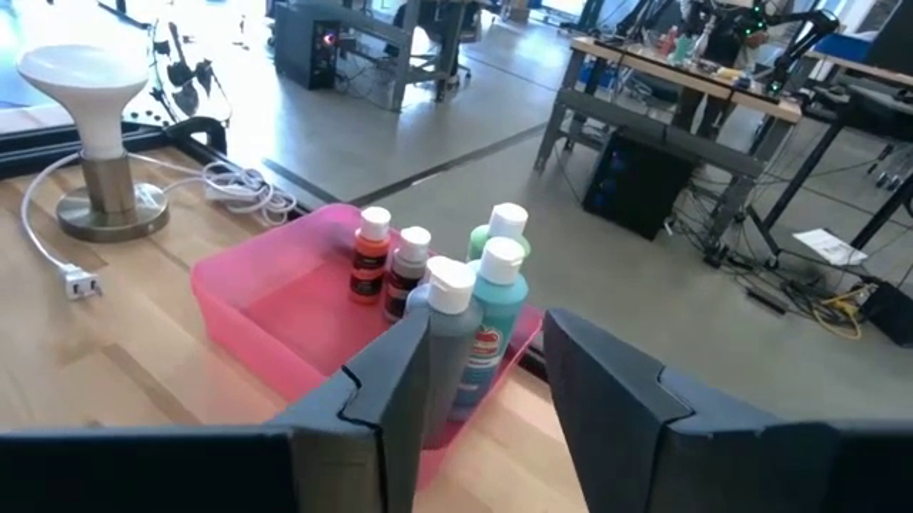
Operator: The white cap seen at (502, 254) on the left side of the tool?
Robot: nope
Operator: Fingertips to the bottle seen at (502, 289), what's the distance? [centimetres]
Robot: 21 centimetres
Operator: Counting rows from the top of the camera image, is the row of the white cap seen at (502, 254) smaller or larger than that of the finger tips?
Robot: smaller
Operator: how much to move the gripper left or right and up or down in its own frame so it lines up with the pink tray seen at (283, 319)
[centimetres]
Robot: 17 centimetres to the left and 16 centimetres down
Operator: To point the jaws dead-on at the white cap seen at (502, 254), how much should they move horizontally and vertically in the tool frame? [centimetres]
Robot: 2 centimetres to the right and 6 centimetres down
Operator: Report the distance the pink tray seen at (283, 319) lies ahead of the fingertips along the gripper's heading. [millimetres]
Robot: 290 millimetres
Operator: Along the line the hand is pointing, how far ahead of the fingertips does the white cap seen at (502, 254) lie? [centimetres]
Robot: 19 centimetres
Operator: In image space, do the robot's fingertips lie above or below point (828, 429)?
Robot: above
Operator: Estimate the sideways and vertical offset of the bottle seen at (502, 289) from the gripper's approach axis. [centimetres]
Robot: 2 centimetres to the right and 8 centimetres down
